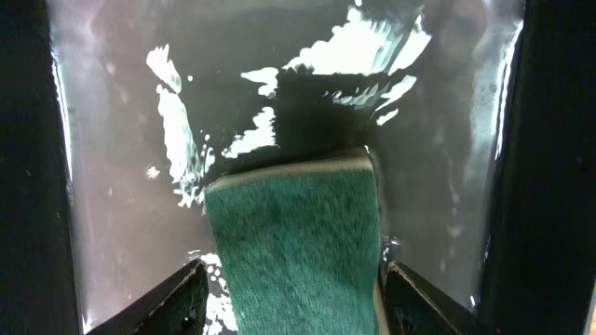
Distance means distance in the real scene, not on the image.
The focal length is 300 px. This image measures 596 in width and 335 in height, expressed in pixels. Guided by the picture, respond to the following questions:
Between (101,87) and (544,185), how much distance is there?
0.163 m

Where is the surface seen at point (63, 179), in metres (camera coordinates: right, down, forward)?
(-0.095, 0.005, 0.123)

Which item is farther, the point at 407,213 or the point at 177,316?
the point at 407,213

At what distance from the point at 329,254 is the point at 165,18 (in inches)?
4.08

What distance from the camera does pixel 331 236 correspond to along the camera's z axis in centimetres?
9.4

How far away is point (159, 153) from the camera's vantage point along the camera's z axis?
122 mm

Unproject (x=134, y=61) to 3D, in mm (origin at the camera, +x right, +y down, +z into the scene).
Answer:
(-62, -40, 116)

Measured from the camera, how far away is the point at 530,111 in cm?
10.3

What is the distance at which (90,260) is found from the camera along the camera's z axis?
13.2 centimetres

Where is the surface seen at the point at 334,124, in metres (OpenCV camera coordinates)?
(0.015, -0.016, 0.117)

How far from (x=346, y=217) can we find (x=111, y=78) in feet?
0.341

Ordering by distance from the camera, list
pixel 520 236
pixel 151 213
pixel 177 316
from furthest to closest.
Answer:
pixel 151 213
pixel 520 236
pixel 177 316

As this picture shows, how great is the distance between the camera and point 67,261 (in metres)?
0.127

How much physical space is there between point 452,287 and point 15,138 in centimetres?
17.7

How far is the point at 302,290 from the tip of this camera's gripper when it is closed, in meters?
0.007

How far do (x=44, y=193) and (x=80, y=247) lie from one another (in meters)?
0.029

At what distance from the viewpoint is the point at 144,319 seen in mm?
59

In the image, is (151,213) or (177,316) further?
(151,213)

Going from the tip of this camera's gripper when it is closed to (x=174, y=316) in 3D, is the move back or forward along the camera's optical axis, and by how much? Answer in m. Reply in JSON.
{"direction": "back", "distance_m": 0.023}

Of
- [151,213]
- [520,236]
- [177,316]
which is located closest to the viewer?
[177,316]

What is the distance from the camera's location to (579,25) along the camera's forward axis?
0.286 ft

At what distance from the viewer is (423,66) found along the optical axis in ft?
0.364

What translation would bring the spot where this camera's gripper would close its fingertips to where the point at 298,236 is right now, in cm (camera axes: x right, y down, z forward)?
(0.1, -1.3, 0.0)

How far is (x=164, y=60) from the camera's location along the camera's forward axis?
115mm

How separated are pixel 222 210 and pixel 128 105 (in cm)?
6.2

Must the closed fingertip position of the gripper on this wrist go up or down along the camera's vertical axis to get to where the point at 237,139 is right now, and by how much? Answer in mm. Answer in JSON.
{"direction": "up", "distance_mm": 46}
